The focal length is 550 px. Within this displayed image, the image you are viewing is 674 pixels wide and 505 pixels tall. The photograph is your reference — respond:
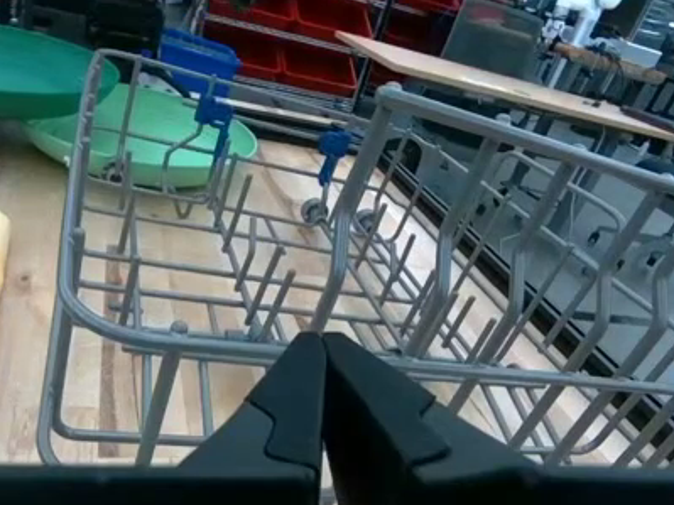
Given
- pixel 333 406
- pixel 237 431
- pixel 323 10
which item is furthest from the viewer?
pixel 323 10

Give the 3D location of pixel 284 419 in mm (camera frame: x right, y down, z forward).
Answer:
(-7, 21, 67)

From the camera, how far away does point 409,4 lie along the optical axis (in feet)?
12.823

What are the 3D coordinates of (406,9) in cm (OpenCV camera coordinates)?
(46.9, -170.5, 392.4)

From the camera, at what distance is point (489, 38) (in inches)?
130.43

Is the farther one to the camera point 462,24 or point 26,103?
point 462,24

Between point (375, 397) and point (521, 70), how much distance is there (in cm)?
365.4

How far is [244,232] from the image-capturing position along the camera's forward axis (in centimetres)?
47.8

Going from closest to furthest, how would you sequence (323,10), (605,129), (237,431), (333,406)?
(237,431), (333,406), (605,129), (323,10)

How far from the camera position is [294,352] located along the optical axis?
0.092 meters

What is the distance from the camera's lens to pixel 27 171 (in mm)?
455

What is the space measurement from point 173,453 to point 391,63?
215.2 centimetres

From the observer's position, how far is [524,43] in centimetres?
335.5

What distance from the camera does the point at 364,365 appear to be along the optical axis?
87 millimetres

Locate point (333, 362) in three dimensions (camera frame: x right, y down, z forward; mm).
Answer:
(-1, 18, 89)

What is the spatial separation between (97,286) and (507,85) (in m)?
2.650

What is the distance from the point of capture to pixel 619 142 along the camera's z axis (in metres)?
3.029

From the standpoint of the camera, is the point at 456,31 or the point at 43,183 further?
the point at 456,31

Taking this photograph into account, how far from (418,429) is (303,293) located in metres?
0.361

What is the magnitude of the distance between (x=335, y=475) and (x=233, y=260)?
1.106 ft

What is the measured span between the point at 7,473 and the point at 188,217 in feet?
1.483

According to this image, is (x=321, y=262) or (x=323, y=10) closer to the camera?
(x=321, y=262)

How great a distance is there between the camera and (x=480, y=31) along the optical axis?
329.2 centimetres
